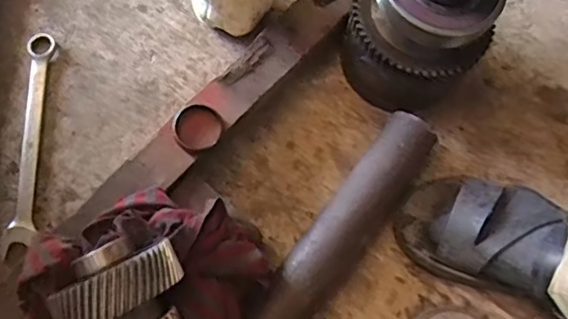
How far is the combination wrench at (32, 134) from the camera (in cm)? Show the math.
Edge pixels: (39, 34), (7, 260)
Real span parallel to the image plane ≈ 24.8 cm
Span in the image = sqrt((39 - 7)^2 + (260 - 34)^2) = 228 px
Focal length ≈ 560 px
Distance = focal length * real span / span in the image = 560 * 24.8 / 228 = 60.9 cm
